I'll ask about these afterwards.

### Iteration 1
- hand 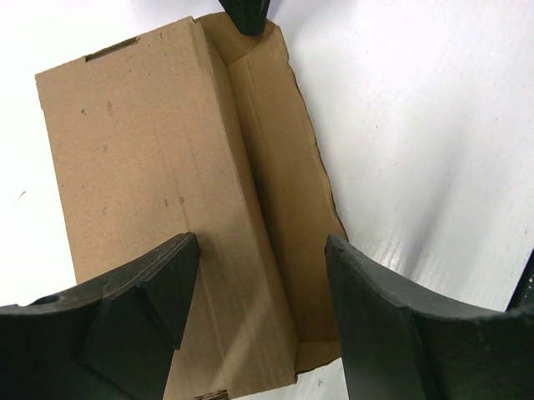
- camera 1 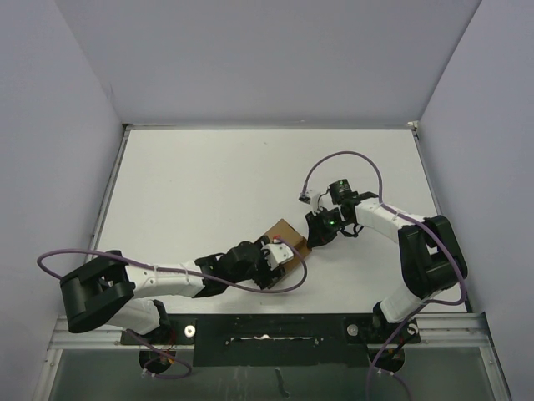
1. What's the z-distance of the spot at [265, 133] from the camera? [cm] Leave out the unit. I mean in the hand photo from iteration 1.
19

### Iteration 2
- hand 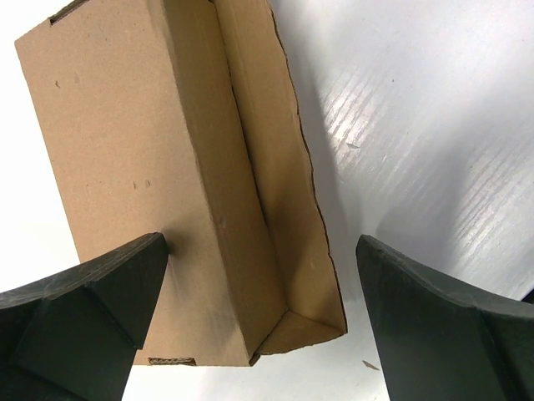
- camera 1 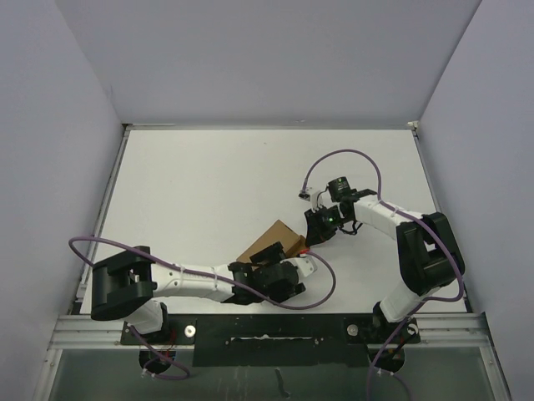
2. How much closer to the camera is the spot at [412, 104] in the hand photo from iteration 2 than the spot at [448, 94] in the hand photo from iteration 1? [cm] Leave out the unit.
4
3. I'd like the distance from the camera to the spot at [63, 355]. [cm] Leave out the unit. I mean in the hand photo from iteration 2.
8
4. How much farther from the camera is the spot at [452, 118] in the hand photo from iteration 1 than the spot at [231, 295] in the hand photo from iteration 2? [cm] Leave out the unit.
5
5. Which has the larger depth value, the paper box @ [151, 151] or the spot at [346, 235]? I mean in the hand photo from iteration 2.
spot at [346, 235]
